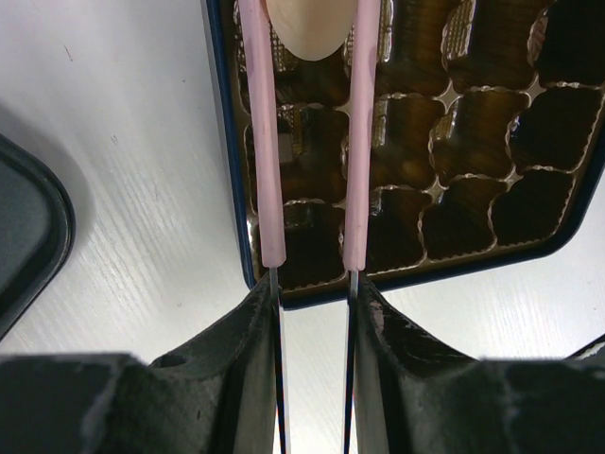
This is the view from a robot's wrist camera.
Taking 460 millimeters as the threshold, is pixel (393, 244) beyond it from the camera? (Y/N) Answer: N
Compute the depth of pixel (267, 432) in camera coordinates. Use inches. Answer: About 4.1 inches
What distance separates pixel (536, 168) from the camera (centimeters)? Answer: About 20.8 centimeters
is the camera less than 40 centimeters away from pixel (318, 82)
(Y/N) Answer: Y
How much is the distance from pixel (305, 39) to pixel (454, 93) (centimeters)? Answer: About 10.6 centimeters
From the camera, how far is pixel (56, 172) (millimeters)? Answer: About 210 millimeters
